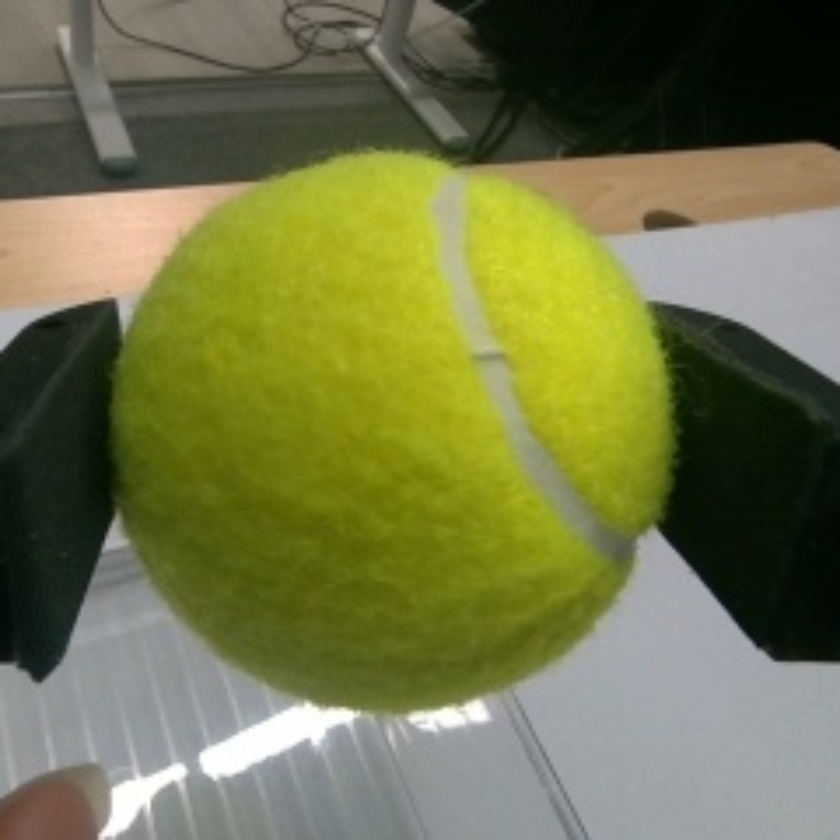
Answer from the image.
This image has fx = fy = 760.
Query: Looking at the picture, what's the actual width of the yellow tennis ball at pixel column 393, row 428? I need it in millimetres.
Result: That'd be about 57 mm.
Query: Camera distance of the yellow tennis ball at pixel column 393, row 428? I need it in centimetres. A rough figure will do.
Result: Depth: 6 cm.
